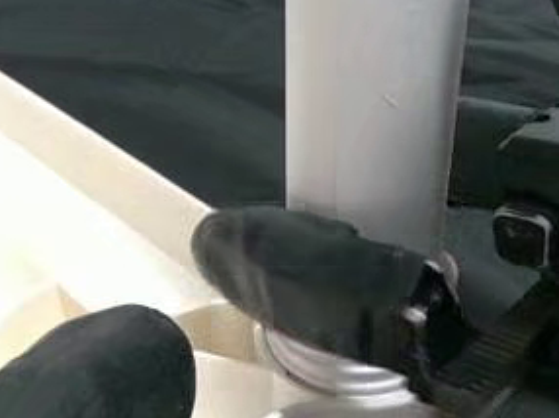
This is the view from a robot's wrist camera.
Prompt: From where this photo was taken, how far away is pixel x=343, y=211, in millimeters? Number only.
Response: 167

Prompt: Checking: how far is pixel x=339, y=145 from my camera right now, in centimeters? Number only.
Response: 16.2

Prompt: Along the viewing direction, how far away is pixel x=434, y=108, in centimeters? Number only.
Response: 16.1

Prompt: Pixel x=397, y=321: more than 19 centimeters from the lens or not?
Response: No

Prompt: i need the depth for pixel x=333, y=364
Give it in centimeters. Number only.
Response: 17.9

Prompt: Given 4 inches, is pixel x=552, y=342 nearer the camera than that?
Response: No

